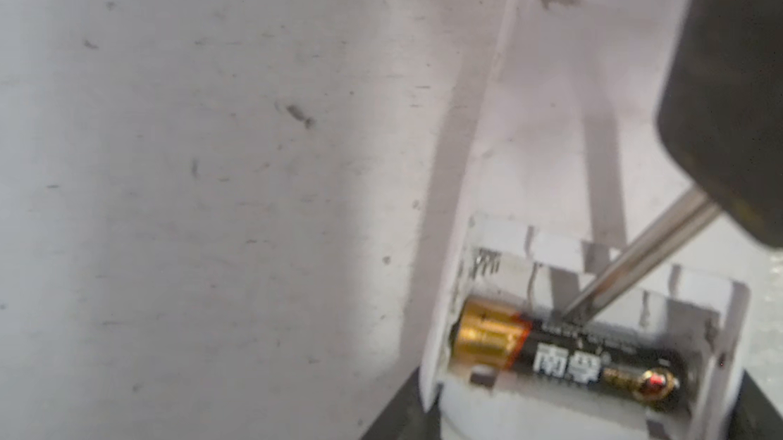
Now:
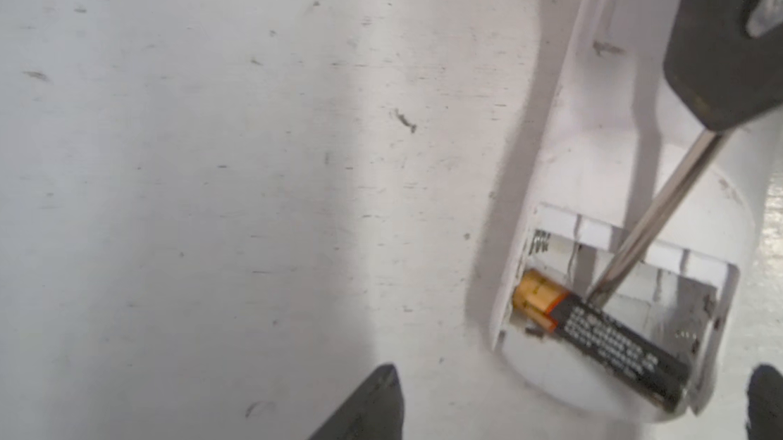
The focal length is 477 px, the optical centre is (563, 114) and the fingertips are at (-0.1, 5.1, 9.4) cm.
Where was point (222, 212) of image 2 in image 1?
[54, 248]
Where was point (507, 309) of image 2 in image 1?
[443, 354]
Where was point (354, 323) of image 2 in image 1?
[242, 382]
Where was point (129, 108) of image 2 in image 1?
out of view
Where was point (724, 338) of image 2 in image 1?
[732, 378]
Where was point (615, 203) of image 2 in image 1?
[576, 208]
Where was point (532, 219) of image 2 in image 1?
[468, 234]
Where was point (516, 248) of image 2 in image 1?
[449, 275]
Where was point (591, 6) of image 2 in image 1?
out of view
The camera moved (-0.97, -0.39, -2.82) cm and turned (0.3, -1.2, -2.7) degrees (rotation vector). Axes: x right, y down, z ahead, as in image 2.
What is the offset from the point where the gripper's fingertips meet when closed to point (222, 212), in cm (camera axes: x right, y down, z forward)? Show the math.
Match in image 1: (54, 248)
Lens distortion: small
Without the rotation = (54, 248) rotated by (-0.3, 1.2, 2.7) degrees = (69, 224)
Parallax in x = 69 - 222 = -153 px
Pixels from centre = 69 - 563 = -494 px
Depth = (focal length × move right - pixels from centre × move ahead) / parallax = (477 × (-0.97) - (-494) × (-2.82)) / (-153) = (-462.69 - 1393.08) / (-153) = -1855.77 / (-153) = 12.1 cm
Right of the camera ≈ -8.8 cm
Down from the camera ≈ 2.4 cm
Offset = (right, down, depth) - fingertips = (-8.8, 2.4, 12.1) - (-0.1, 5.1, 9.4) = (-8.7, -2.7, 2.7) cm
If I closed now, would that point be between the fingertips? no
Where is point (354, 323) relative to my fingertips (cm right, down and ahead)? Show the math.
Match in image 1: (242, 382)
Lens distortion: small
Without the rotation = (242, 382) rotated by (-0.3, 1.2, 2.7) degrees = (243, 366)
Parallax in x = 243 - 354 = -111 px
Pixels from centre = 243 - 563 = -320 px
Depth = (focal length × move right - pixels from centre × move ahead) / parallax = (477 × (-0.97) - (-320) × (-2.82)) / (-111) = (-462.69 - 902.4) / (-111) = -1365.09 / (-111) = 12.3 cm
Right of the camera ≈ -5.5 cm
Down from the camera ≈ 5.1 cm
Offset = (right, down, depth) - fingertips = (-5.5, 5.1, 12.3) - (-0.1, 5.1, 9.4) = (-5.4, 0.0, 2.9) cm
If I closed now, would that point be between the fingertips? no
